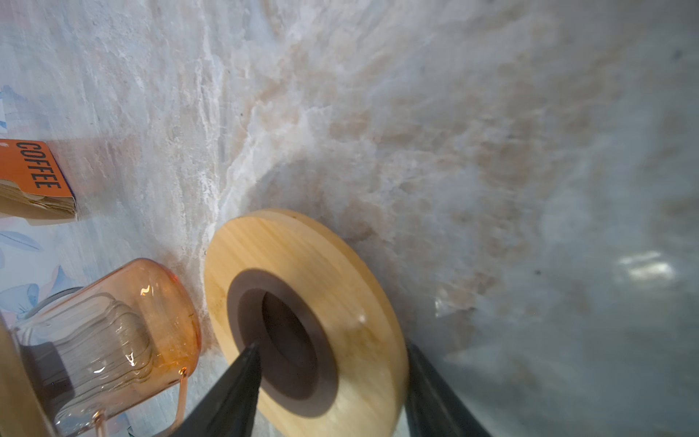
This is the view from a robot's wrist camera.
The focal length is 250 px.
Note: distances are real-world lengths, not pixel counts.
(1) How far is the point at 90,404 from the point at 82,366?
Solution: Around 2.1 centimeters.
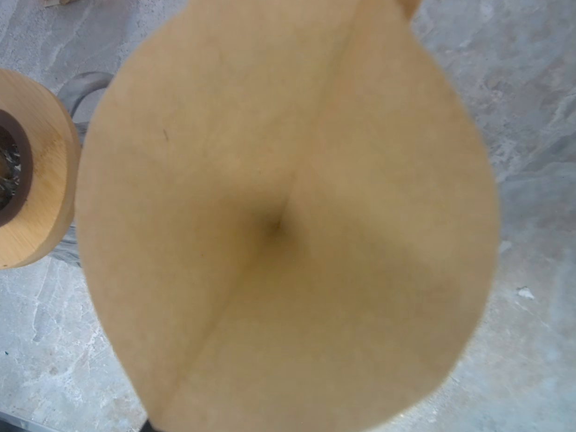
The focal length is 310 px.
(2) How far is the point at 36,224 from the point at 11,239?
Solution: Around 1.7 centimeters.
